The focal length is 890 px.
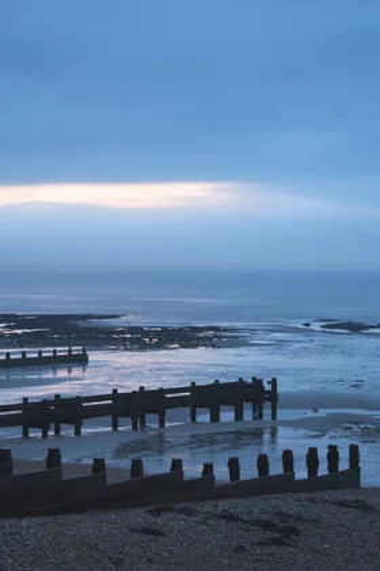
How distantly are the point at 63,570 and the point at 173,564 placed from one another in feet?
5.91

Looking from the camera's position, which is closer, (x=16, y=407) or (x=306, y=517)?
(x=306, y=517)

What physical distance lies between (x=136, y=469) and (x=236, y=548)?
12.3 feet

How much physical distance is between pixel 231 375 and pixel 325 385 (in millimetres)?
6018

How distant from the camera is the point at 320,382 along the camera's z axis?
164 feet

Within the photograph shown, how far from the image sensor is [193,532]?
1485cm

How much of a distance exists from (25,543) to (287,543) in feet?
15.0

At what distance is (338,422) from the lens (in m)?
35.5

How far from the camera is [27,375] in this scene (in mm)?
49142

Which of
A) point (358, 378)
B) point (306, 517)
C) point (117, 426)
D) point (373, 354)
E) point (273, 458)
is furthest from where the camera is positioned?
point (373, 354)

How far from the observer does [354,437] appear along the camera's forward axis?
31.7 m

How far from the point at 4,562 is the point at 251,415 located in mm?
27289

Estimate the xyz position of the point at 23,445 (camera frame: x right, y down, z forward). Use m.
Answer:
(-5.29, 5.07, 28.45)

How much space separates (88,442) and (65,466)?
626 centimetres

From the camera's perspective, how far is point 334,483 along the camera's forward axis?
849 inches

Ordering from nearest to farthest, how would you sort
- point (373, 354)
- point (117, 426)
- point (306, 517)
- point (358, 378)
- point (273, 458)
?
1. point (306, 517)
2. point (273, 458)
3. point (117, 426)
4. point (358, 378)
5. point (373, 354)

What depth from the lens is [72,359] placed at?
5518cm

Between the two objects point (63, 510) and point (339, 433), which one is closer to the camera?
point (63, 510)

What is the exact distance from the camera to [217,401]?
35.4 meters

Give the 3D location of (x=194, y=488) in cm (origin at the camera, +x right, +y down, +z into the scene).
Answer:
(9, 400, 1778)

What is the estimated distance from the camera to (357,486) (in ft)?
73.3

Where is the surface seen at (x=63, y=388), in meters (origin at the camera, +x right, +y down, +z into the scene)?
(-6.35, 5.13, 44.69)

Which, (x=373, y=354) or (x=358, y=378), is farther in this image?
(x=373, y=354)
